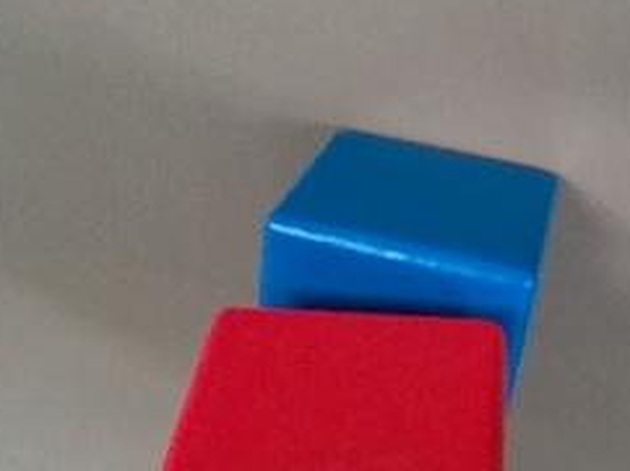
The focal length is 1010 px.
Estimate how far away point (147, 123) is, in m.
0.226
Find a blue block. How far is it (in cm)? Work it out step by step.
Location: (389, 225)
Edge pixels: (270, 219), (538, 284)
Size in the image = √((538 - 270)² + (284 - 219)²) = 276 px
True size ≈ 4.8 cm
Depth = focal length · true size / size in the image = 1010 · 4.8 / 276 = 17.6 cm
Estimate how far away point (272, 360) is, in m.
0.160
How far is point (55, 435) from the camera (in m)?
0.277
